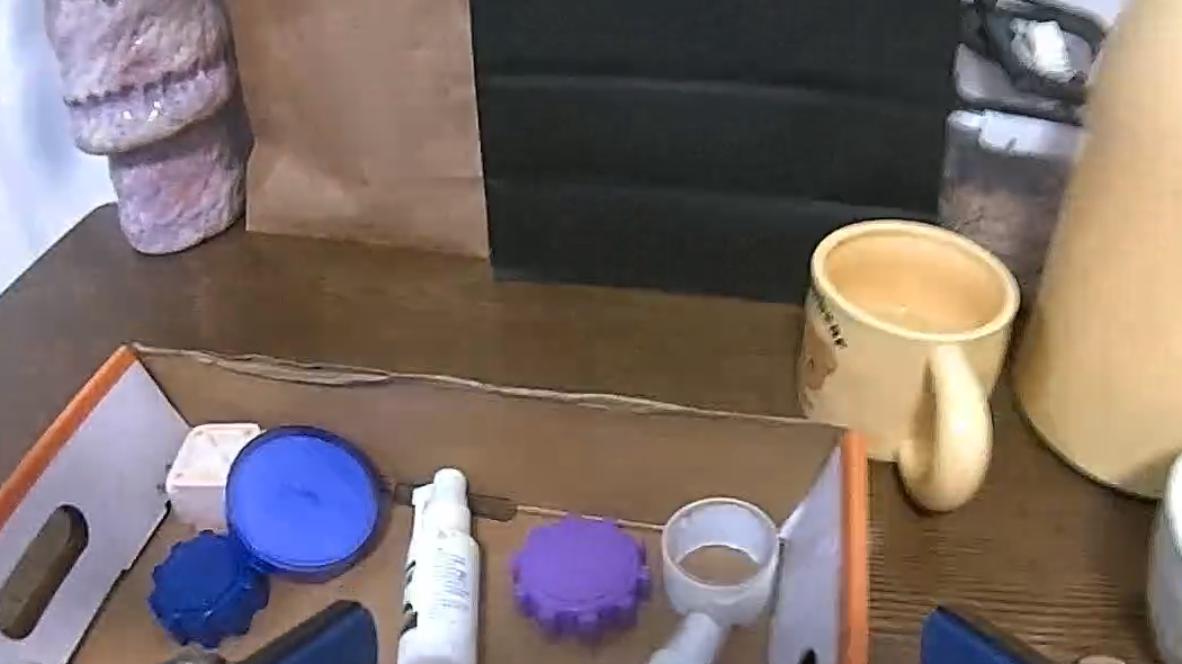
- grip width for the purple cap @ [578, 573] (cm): 5
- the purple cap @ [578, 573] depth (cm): 31
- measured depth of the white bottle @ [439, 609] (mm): 287
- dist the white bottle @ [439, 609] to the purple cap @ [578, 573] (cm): 5
